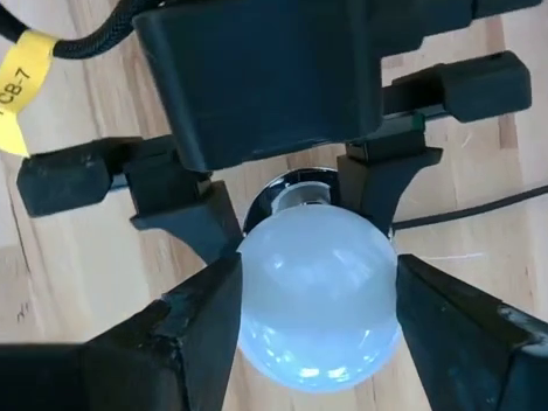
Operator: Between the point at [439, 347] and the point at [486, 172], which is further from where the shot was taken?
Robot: the point at [486, 172]
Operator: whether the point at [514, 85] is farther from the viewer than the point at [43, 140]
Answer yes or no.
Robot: no
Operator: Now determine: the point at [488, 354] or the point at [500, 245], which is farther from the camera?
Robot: the point at [500, 245]
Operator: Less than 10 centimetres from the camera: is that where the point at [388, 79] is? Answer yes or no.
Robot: no
